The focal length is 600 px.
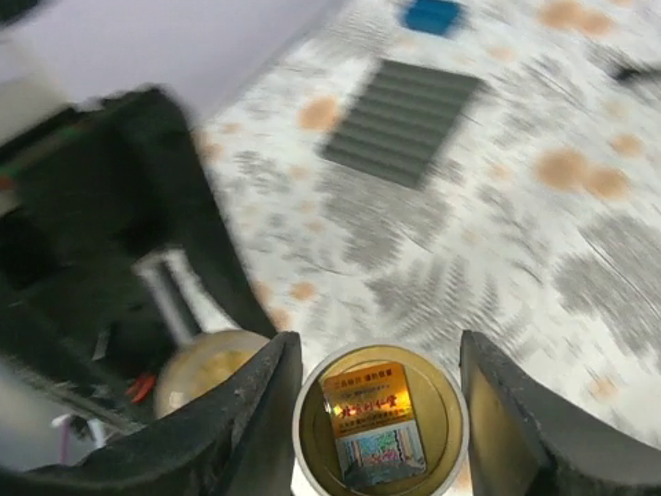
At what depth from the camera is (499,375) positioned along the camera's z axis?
4.20 inches

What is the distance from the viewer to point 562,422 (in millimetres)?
84

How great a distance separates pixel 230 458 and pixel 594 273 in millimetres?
407

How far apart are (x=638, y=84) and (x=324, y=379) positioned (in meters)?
0.471

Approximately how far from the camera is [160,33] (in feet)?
2.439

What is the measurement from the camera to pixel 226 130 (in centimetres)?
72.1

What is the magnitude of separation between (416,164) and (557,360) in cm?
22.8

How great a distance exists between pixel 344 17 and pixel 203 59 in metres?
0.196

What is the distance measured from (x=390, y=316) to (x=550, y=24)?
0.325 metres

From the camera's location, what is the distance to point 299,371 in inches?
5.52

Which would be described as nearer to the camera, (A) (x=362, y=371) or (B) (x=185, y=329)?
(A) (x=362, y=371)

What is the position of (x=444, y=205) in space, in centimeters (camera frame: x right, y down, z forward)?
(10.1, -3.7, 52.3)

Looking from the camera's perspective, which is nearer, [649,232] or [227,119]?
[649,232]

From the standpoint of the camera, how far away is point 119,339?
553mm

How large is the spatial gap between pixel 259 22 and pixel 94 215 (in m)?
0.640

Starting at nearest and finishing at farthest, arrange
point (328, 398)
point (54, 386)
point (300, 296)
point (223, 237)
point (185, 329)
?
point (328, 398), point (54, 386), point (223, 237), point (300, 296), point (185, 329)

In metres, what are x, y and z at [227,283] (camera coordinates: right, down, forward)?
(-0.039, 0.014, 0.234)

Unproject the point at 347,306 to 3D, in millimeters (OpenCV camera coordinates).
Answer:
(16, 52, 522)

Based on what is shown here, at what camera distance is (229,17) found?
0.770m

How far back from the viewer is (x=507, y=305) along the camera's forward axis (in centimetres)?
45.2

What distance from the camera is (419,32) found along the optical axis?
0.645 m

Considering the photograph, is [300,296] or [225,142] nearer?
[300,296]

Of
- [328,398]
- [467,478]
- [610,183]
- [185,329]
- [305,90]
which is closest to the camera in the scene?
[328,398]
